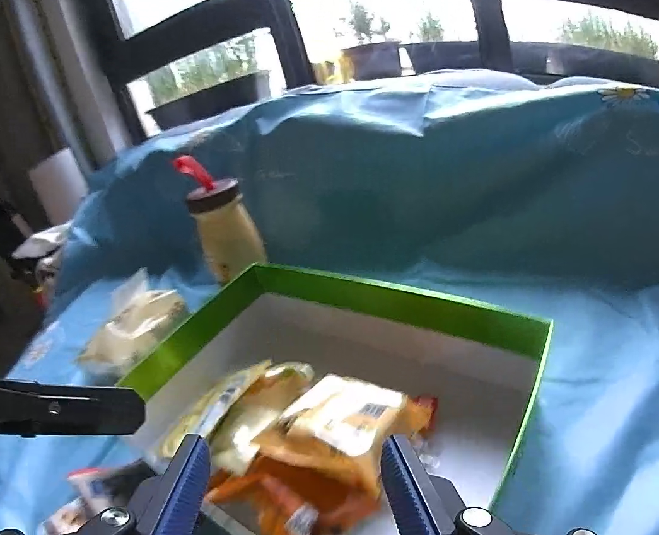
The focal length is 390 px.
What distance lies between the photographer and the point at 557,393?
0.805 ft

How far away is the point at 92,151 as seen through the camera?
1178mm

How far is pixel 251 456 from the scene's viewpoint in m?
0.20

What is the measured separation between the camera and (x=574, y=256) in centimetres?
36.0

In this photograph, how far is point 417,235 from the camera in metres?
0.44

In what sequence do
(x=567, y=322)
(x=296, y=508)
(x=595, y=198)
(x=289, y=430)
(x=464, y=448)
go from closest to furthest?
(x=296, y=508), (x=289, y=430), (x=464, y=448), (x=567, y=322), (x=595, y=198)

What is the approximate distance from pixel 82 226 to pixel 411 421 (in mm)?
731

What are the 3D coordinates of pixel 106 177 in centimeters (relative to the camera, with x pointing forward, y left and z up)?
(68.1, 43.7, 20.1)

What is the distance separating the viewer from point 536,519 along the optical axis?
0.556 ft

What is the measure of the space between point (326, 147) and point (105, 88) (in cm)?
114.8

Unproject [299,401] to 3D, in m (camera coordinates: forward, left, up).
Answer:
(0.213, 0.017, -0.076)

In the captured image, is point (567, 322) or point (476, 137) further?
point (476, 137)

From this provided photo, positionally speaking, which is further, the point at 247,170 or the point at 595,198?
the point at 247,170

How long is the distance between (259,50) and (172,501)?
50.82 inches

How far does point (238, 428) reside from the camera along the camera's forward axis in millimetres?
216

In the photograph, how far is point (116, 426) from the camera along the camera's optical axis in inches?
4.54

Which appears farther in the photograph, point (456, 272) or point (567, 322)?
point (456, 272)

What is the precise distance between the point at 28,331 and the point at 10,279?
336 mm

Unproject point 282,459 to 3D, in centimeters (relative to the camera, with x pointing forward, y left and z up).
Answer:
(18.3, 2.4, -9.9)

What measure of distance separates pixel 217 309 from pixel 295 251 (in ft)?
0.61

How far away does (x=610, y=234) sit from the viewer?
1.134ft

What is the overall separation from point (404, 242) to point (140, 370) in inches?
12.21

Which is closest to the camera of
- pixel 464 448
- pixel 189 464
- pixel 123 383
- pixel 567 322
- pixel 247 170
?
pixel 189 464
